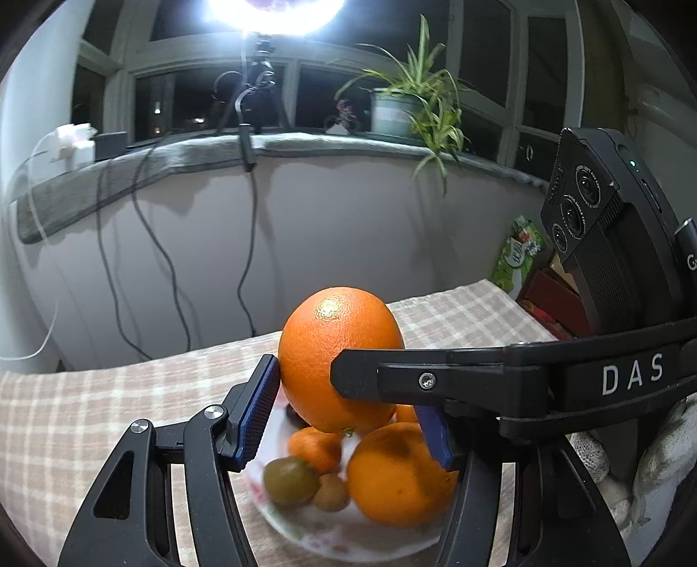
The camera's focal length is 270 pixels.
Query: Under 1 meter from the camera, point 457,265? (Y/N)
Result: Y
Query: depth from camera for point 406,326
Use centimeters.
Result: 31.8 centimeters
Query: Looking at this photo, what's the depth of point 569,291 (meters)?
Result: 0.570 meters
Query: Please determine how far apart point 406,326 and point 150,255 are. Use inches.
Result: 15.1 inches
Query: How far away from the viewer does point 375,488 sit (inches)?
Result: 4.5 inches
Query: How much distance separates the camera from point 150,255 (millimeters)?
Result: 330 millimeters
